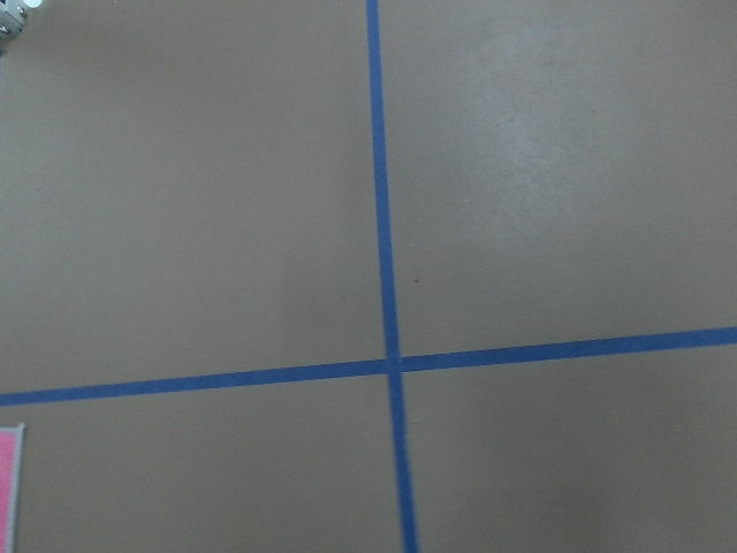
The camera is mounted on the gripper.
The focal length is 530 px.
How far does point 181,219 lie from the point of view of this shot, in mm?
440 mm
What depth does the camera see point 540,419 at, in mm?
331 mm
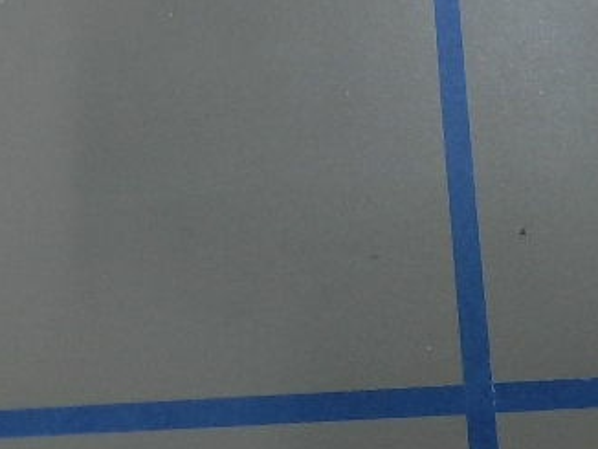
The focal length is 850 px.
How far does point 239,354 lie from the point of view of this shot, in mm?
319 mm
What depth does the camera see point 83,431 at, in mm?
323 mm
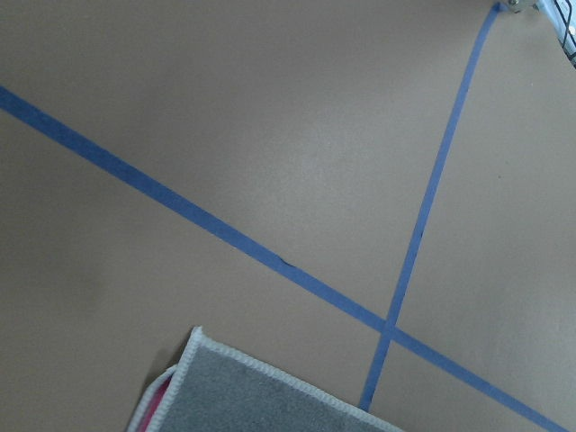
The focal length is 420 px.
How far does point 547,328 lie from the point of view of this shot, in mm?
397 mm
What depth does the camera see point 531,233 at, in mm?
406 mm
